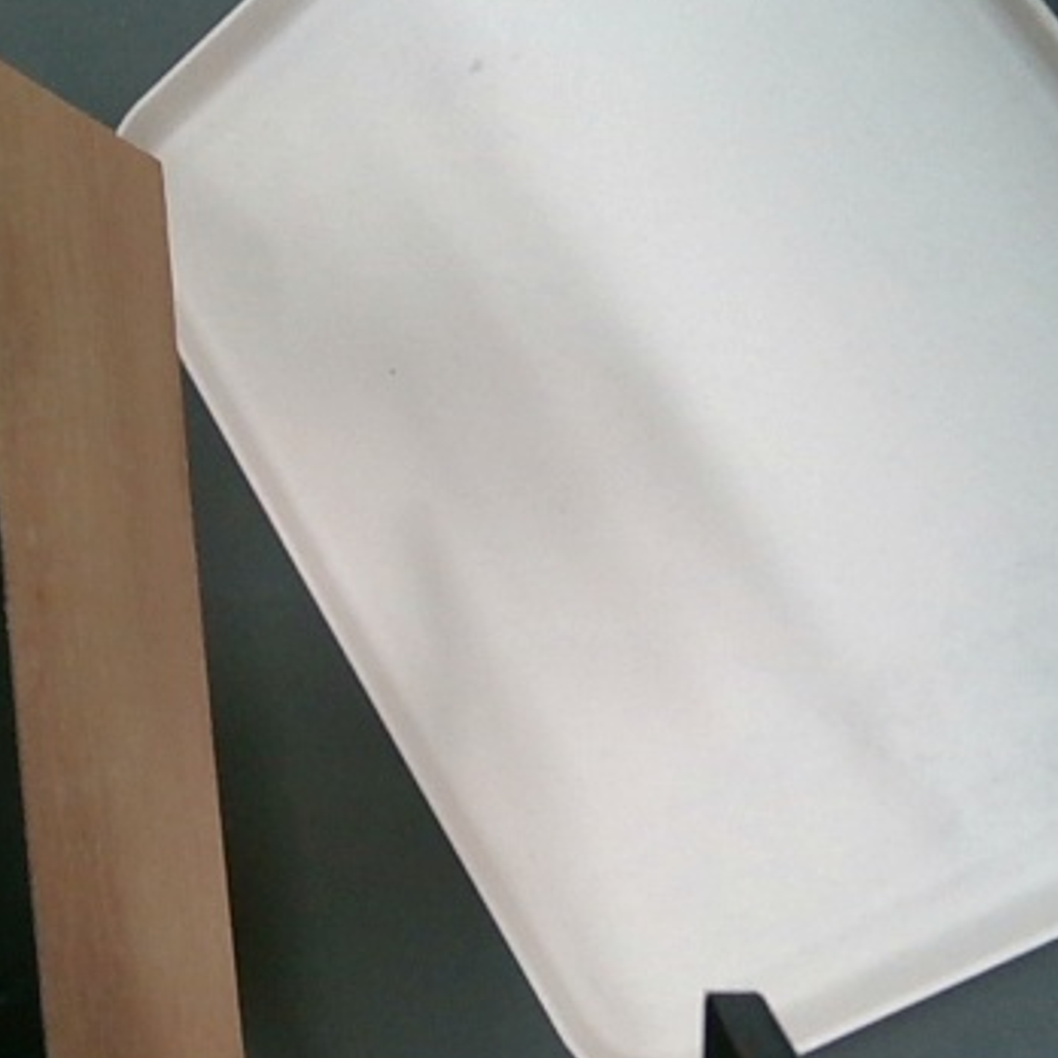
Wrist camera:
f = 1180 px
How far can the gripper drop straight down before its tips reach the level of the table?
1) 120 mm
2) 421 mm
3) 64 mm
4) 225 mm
4)
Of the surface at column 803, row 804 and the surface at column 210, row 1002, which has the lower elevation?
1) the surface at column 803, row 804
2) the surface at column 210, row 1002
1)
